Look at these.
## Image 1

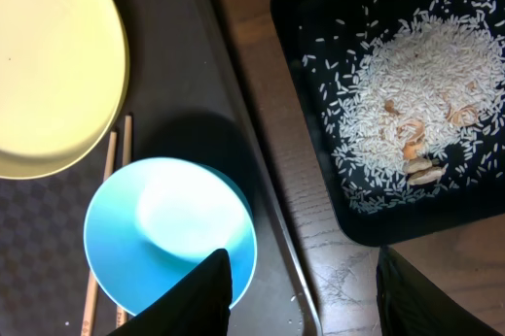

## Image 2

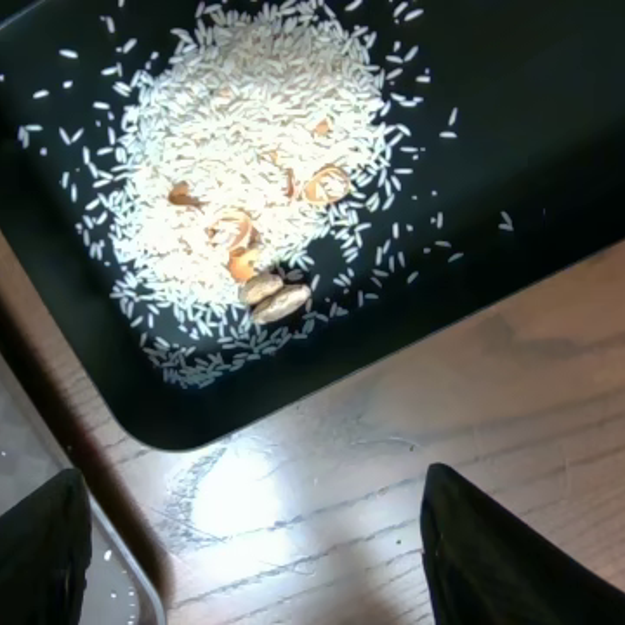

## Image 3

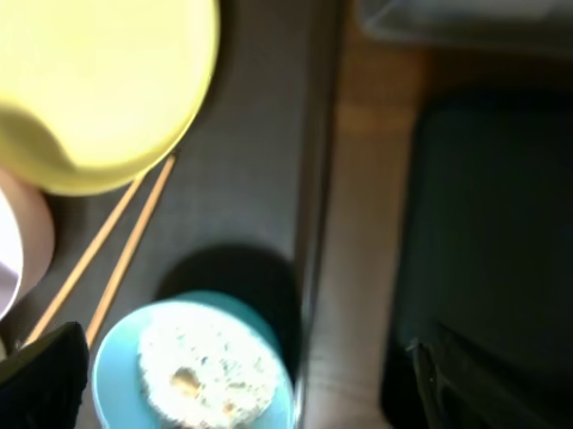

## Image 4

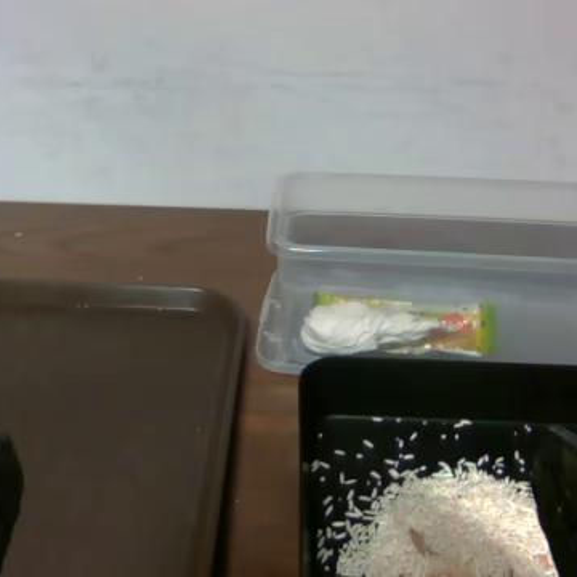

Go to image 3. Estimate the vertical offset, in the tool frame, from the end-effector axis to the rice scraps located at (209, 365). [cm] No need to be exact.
down by 13

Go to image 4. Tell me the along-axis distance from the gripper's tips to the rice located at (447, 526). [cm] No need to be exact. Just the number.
11

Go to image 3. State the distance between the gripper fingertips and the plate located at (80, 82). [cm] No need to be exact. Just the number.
22

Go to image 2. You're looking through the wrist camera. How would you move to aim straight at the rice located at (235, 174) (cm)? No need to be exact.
left by 0, then up by 3

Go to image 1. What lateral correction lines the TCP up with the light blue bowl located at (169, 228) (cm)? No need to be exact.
left by 11

